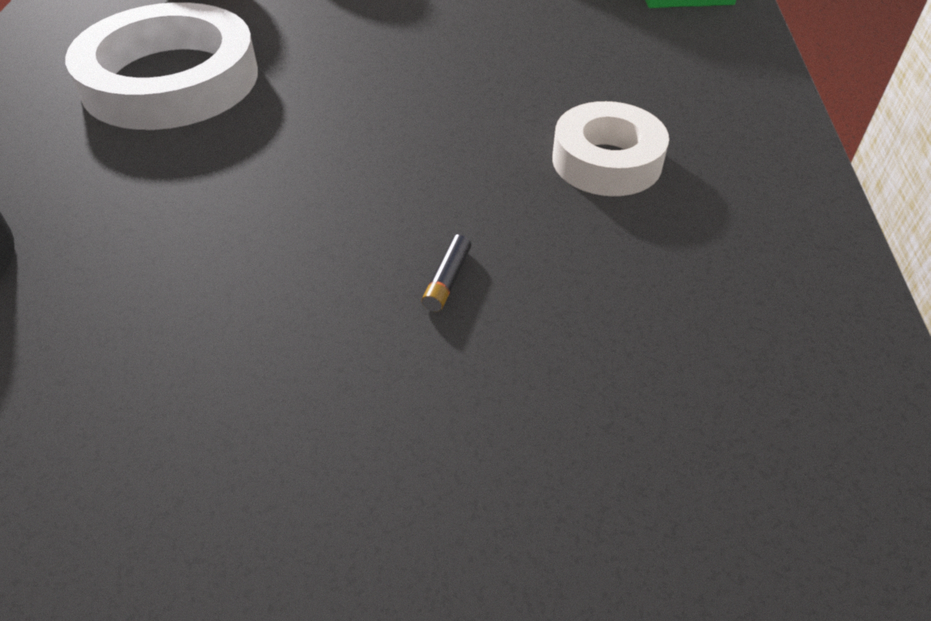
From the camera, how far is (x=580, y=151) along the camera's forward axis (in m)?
0.41

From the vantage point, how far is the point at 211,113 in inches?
18.08

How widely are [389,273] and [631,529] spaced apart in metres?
0.17

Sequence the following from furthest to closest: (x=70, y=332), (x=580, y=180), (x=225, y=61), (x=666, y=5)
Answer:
(x=666, y=5)
(x=225, y=61)
(x=580, y=180)
(x=70, y=332)

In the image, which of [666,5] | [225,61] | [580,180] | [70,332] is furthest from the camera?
[666,5]

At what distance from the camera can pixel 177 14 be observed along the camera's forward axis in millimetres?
496

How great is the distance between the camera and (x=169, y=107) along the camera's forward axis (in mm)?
444

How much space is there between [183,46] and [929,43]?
29.89 inches

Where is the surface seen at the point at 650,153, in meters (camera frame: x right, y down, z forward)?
(0.099, -0.084, 0.408)

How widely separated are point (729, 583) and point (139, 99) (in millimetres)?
393

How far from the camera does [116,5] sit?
0.56 meters

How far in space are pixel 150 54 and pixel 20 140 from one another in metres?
0.11

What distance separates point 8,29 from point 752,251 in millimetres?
514

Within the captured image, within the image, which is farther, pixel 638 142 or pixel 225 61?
pixel 225 61

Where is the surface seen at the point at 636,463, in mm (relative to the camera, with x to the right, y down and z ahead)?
(68, 61, 303)

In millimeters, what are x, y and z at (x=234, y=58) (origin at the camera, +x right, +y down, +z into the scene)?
(-140, -152, 461)

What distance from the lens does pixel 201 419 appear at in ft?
1.04

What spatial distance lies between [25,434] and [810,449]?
0.32 metres

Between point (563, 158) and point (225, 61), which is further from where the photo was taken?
point (225, 61)

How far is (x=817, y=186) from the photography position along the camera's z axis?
419 mm

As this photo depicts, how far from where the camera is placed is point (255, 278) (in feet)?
1.22

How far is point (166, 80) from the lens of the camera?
44.4 cm

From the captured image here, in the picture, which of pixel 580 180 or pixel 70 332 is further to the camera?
pixel 580 180
